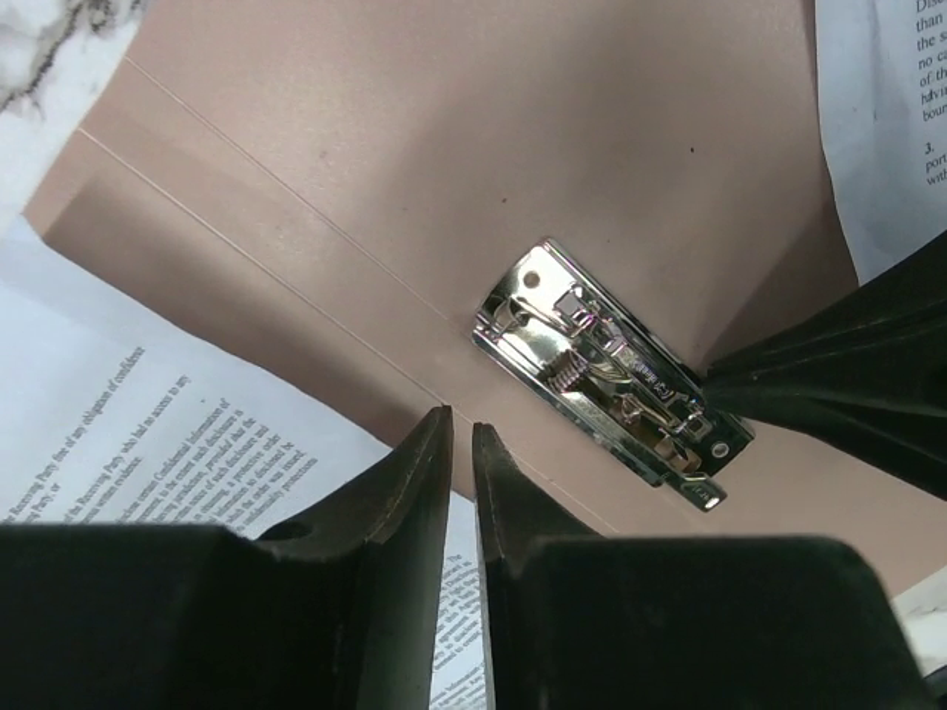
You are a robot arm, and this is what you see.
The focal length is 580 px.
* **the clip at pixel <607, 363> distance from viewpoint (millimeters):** 171
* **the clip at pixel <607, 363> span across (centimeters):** 3.5
